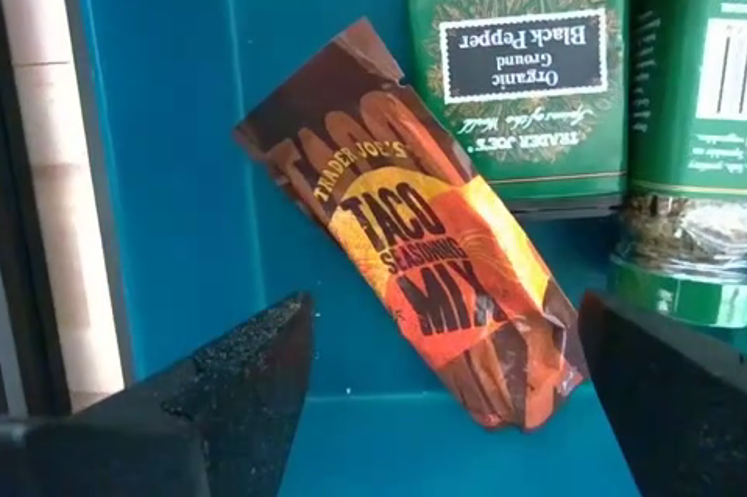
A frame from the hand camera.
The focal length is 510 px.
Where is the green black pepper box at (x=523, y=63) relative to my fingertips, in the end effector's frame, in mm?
22 millimeters right, 49 millimeters up, 45 millimeters forward

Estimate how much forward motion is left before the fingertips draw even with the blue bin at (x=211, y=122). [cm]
6.9 centimeters

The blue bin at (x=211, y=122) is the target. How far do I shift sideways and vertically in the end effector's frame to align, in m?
0.073 meters left, 0.030 meters up

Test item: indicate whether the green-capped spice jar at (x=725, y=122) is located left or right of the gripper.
right

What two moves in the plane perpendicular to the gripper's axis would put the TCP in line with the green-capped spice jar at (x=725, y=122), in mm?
72 millimeters right, 36 millimeters up

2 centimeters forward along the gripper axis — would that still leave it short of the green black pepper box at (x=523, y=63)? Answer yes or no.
yes

